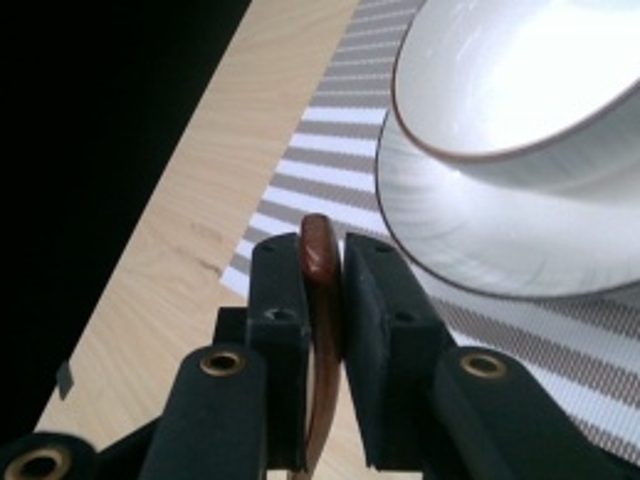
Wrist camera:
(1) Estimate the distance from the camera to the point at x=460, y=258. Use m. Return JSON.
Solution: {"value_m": 0.24}
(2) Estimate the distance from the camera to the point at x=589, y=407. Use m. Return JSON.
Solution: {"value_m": 0.20}
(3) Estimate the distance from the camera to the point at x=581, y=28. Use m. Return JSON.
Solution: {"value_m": 0.22}
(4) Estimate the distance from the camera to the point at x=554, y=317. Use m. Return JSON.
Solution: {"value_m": 0.23}
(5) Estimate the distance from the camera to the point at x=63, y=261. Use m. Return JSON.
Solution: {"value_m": 0.97}
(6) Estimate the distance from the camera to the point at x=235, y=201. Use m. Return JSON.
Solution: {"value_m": 0.43}
